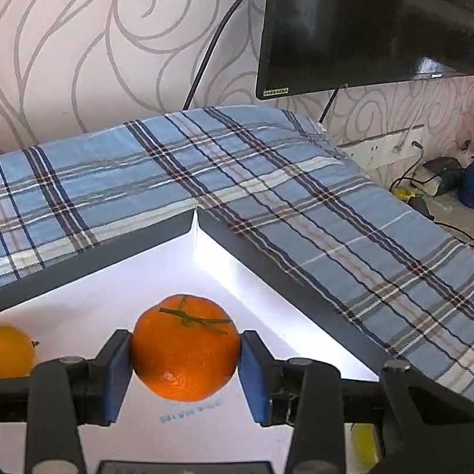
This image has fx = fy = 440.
<question>2 cm of clearance, enough for the large orange @ x=186, y=342? Return a boolean.</question>
<answer>false</answer>
<question>If I'm looking through this camera, how far away is the smaller orange fruit @ x=2, y=348? Answer in a sentence.</question>
<answer>The depth is 19.5 cm.</answer>
<question>So how far is the large orange @ x=186, y=342 from the smaller orange fruit @ x=2, y=348? Tell me briefly.</question>
<answer>Somewhere around 11.0 cm.</answer>
<question>From the camera, how far is the large orange @ x=186, y=342? Tell me briefly.</question>
<answer>Looks like 13.2 cm.</answer>
